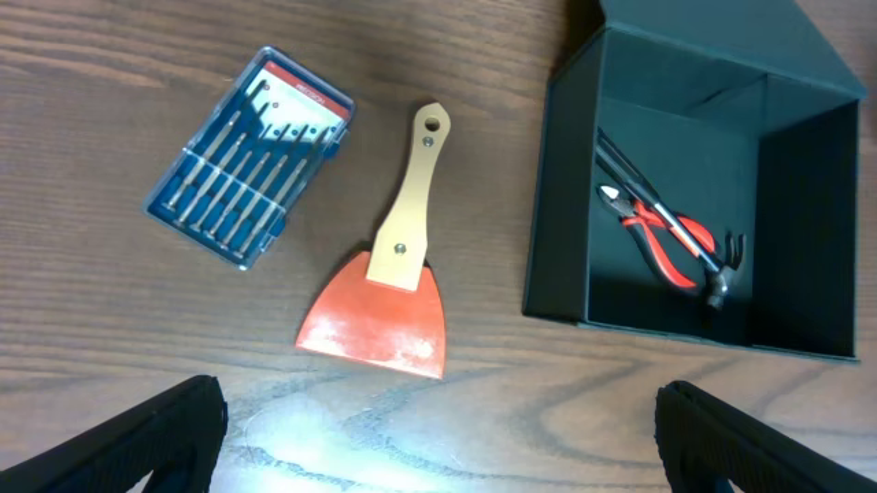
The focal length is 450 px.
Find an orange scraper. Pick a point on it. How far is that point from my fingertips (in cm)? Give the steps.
Where the fingertips would meet: at (437, 404), depth ≈ 9.5 cm
Orange scraper: at (376, 317), depth ≈ 28.5 cm
Forward = object depth − fingertip depth = 28.5 − 9.5 = 19.0 cm
Right of the fingertips ≈ -4.1 cm
Down from the fingertips ≈ 1.1 cm
Total distance = √(forward² + right² + down²) = √(19.0² + (-4.1)² + 1.1²) = 19.5 cm
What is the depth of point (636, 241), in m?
0.340
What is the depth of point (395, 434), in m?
0.292
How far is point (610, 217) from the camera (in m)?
0.338
